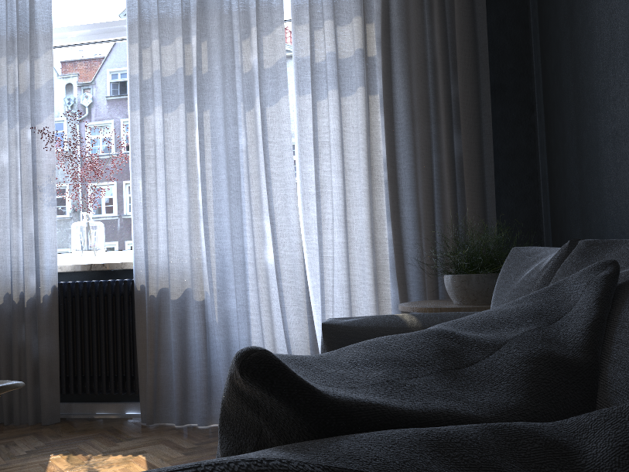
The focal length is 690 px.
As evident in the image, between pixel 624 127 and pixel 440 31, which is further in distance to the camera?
pixel 440 31

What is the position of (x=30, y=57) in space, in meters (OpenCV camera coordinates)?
(-1.52, -0.95, 3.64)

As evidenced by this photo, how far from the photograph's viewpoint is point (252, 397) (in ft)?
1.60

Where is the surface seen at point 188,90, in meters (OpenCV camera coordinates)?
(-0.64, -0.74, 3.47)

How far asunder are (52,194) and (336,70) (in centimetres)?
164

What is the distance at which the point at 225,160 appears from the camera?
136 inches

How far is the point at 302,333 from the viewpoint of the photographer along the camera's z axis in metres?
3.30

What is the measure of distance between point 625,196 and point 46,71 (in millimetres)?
2992

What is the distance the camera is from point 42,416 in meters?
3.55

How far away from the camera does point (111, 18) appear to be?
4.03m

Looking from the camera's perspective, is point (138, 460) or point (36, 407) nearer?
point (138, 460)

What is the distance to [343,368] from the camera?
59 cm

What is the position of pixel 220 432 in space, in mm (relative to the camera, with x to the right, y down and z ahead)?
(-80, 166, 578)

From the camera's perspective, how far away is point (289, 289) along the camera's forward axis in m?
3.30

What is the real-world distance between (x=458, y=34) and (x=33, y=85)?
7.26ft

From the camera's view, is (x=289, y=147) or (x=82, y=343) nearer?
(x=289, y=147)

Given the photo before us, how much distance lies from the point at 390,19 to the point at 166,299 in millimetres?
1778

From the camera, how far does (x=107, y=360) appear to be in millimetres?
3600

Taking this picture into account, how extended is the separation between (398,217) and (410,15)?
0.98m

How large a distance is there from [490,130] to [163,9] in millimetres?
1759

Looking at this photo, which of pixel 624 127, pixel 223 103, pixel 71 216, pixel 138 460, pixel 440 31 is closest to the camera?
pixel 624 127

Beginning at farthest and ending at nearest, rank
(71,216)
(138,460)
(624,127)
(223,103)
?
1. (71,216)
2. (223,103)
3. (138,460)
4. (624,127)

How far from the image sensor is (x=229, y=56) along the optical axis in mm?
3427
